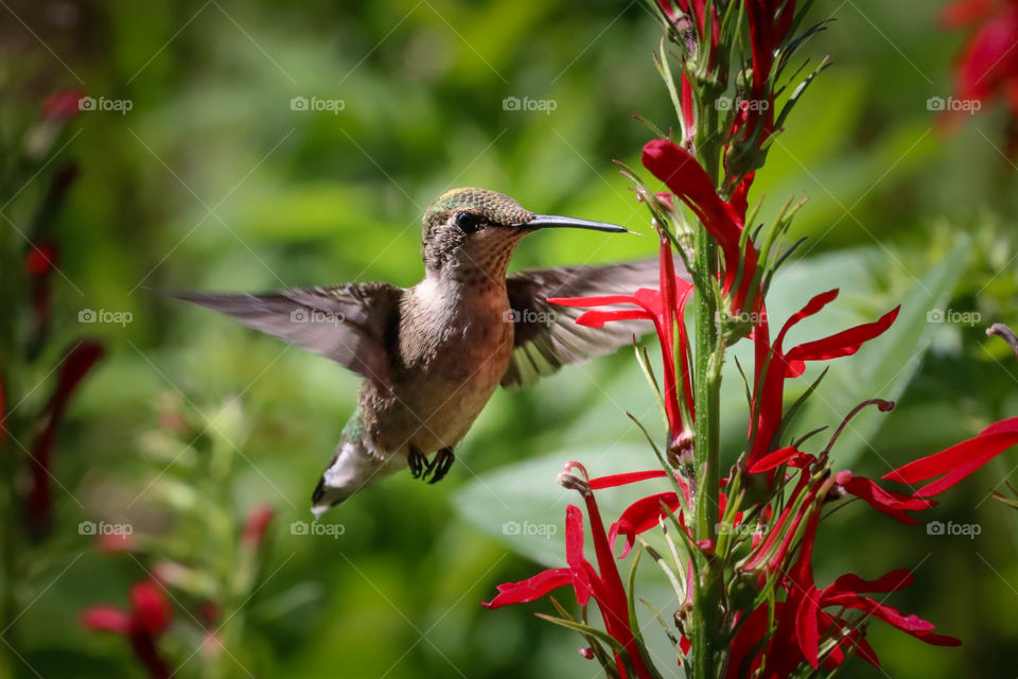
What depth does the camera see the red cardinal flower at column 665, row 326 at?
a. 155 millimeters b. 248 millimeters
b
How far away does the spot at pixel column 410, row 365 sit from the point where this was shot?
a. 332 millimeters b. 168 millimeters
a
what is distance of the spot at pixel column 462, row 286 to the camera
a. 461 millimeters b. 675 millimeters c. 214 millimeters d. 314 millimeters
d
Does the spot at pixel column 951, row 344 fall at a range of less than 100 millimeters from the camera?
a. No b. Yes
a
